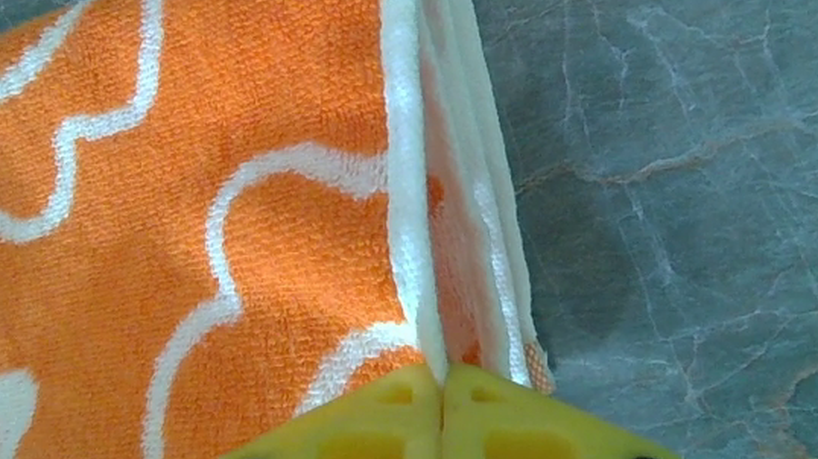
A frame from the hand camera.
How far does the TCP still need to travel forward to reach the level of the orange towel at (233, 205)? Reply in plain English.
Looking down the gripper's axis, the fingertips are behind the orange towel at (233, 205) by 3.3 centimetres.
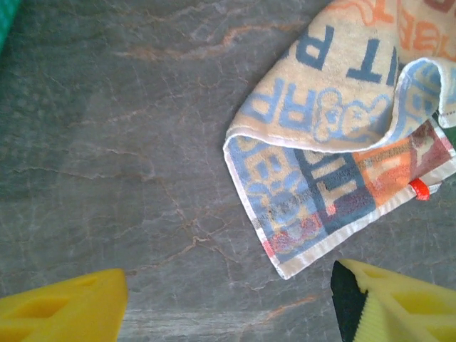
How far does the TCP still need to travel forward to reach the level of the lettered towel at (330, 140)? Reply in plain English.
Looking down the gripper's axis, the fingertips are behind the lettered towel at (330, 140) by 18.8 centimetres.
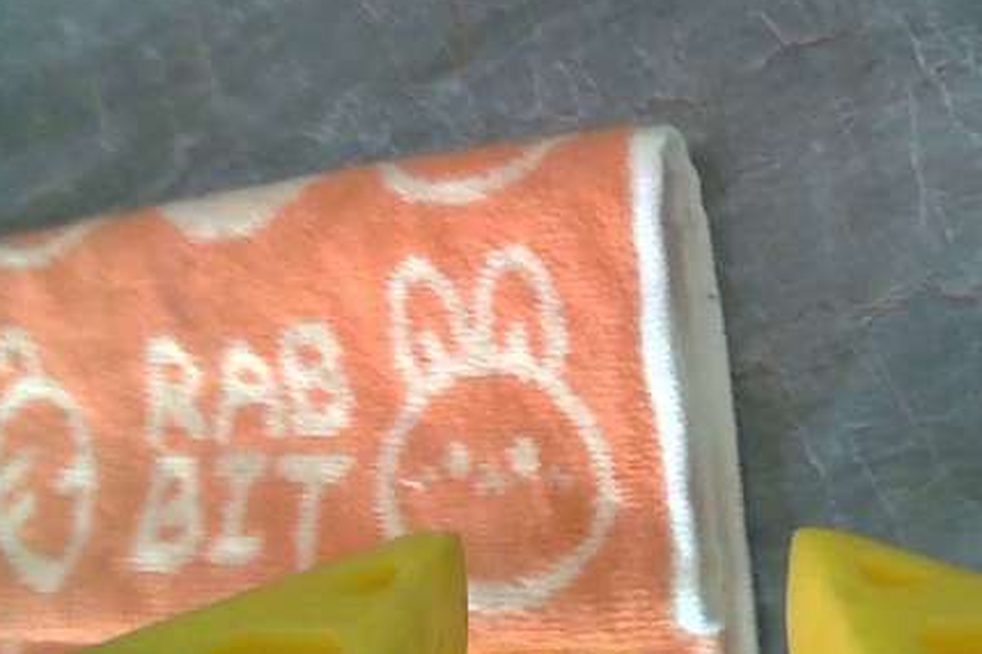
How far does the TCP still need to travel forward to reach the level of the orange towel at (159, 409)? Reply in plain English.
Looking down the gripper's axis, the fingertips are behind the orange towel at (159, 409) by 8.8 centimetres.
